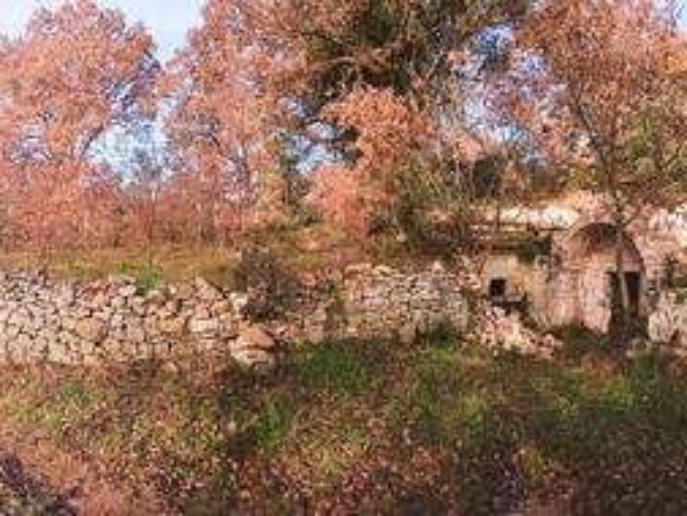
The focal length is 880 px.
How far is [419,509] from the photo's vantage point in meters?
9.10

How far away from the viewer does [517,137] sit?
17432 mm

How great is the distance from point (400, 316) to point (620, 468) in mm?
6949

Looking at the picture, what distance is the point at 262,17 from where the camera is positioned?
21230 millimetres

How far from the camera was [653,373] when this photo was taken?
1324 centimetres

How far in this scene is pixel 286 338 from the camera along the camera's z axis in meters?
15.1

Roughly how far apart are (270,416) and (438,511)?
128 inches

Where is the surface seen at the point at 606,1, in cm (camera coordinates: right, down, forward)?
(443, -434, 1442)

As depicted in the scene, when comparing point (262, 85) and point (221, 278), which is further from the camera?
point (262, 85)

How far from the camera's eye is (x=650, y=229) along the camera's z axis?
18.2 metres

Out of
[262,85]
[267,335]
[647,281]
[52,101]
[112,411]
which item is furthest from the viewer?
[52,101]

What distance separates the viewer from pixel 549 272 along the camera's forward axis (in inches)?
703

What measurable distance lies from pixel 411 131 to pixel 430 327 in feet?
13.8

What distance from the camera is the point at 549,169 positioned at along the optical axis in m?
17.6

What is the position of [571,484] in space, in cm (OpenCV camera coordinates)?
(248, 248, 938)

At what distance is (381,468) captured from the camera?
10115 millimetres

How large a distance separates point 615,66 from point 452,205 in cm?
478

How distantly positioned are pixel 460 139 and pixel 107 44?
45.3 feet

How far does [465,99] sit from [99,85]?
13.1 m

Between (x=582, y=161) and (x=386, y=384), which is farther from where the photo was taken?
(x=582, y=161)

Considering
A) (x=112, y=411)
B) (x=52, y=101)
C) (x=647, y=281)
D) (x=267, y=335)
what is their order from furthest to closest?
(x=52, y=101) > (x=647, y=281) > (x=267, y=335) > (x=112, y=411)

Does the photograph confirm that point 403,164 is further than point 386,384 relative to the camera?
Yes

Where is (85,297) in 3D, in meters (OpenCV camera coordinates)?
(-4.06, 0.63, 15.08)
